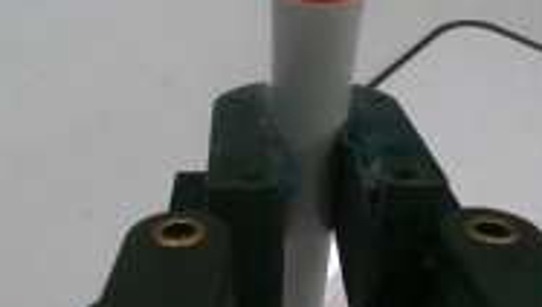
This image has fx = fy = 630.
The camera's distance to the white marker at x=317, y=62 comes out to 9.2 cm.
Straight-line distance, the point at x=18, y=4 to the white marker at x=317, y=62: 22.9 cm.
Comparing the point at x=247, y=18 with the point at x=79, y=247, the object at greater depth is the point at x=247, y=18.
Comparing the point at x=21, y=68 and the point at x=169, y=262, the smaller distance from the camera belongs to the point at x=169, y=262.
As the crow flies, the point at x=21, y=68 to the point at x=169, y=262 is 20.5 cm.
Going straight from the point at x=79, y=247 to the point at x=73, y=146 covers 4.4 cm.
